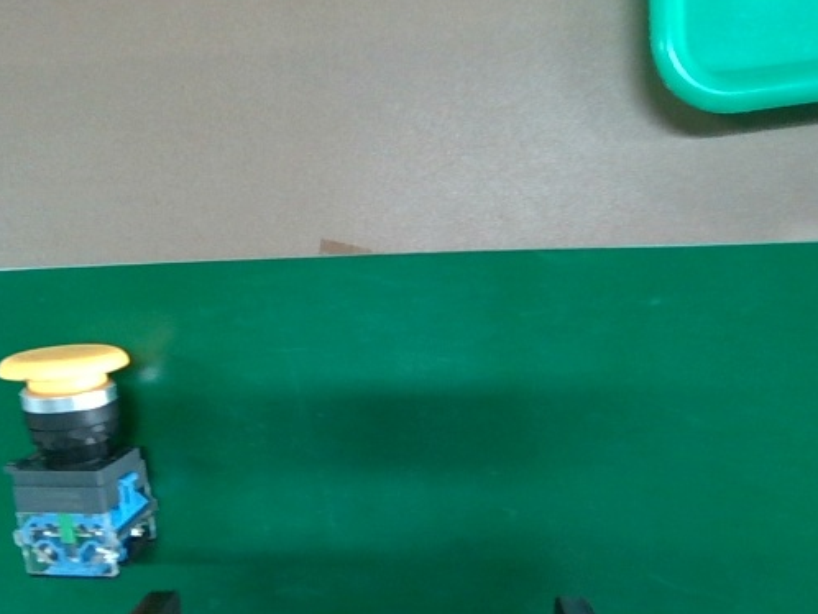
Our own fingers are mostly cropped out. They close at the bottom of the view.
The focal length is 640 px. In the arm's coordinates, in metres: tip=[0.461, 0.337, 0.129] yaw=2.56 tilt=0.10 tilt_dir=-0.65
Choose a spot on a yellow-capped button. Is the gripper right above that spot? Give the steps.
Yellow-capped button: pixel (69, 370)
Going straight down, the gripper lands at: (400, 530)
Error right in the image: about -0.105 m
Error up in the image: about 0.059 m
Image right, in the arm's axes = (cos(yaw), sin(yaw)) = (cos(2.56), sin(2.56)) = (-0.836, 0.549)
Image up, in the arm's axes = (-sin(yaw), cos(yaw)) = (-0.549, -0.836)
Move = error right * image right + error up * image up = -0.105 * (-0.836, 0.549) + 0.059 * (-0.549, -0.836) = (0.055, -0.107) m
New position = tip + move = (0.461, 0.337) + (0.055, -0.107) = (0.516, 0.230) m
Distance to move = sqrt(0.055^2 + (-0.107)^2) = 0.120 m
Lined up (within 0.02 m)? 0.120 >= 0.02, so no
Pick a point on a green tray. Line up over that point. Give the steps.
Green tray: pixel (733, 50)
Going straight down, the gripper lands at: (400, 530)
Error right in the image: about 0.133 m
Error up in the image: about 0.184 m
Image right, in the arm's axes = (cos(yaw), sin(yaw)) = (cos(2.56), sin(2.56)) = (-0.836, 0.549)
Image up, in the arm's axes = (-sin(yaw), cos(yaw)) = (-0.549, -0.836)
Move = error right * image right + error up * image up = 0.133 * (-0.836, 0.549) + 0.184 * (-0.549, -0.836) = (-0.212, -0.081) m
New position = tip + move = (0.461, 0.337) + (-0.212, -0.081) = (0.249, 0.256) m
Distance to move = sqrt((-0.212)^2 + (-0.081)^2) = 0.227 m
Lined up before the move (within 0.02 m)? 0.227 >= 0.02, so no
